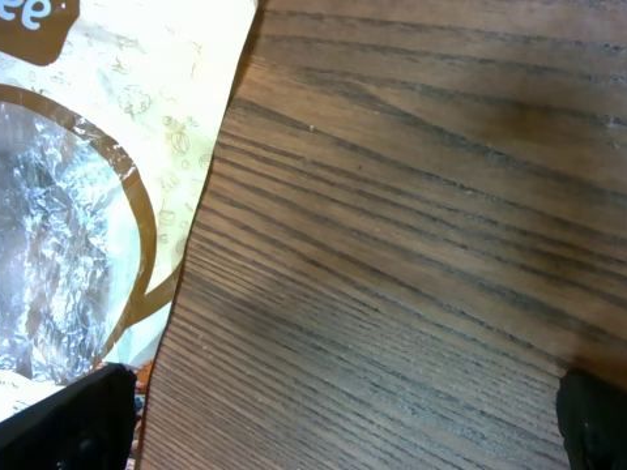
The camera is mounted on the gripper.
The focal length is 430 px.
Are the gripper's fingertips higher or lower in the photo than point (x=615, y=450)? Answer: Higher
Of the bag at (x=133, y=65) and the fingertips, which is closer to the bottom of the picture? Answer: The fingertips
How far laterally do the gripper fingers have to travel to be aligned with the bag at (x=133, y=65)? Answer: Left 67 millimetres
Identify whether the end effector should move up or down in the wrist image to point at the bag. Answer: Up
